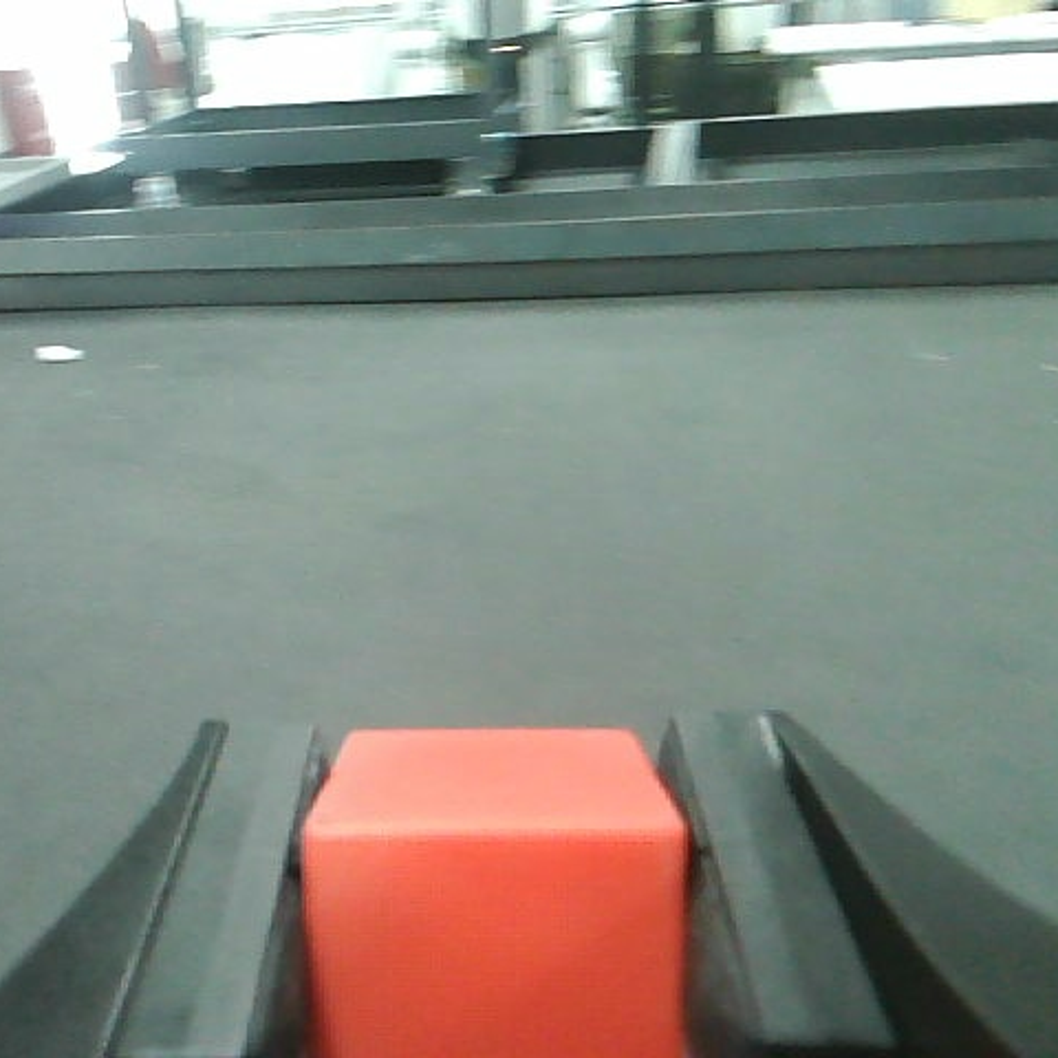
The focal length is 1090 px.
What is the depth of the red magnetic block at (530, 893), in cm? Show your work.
Real size ≈ 3.3 cm
Opposite edges: (305, 893), (684, 893)
Size in the image = 684 - 305 = 379 px
Distance = focal length · real size / size in the image = 1090 · 3.3 / 379 = 9.5 cm
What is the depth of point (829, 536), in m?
0.66
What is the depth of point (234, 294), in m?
1.14
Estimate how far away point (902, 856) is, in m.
0.09
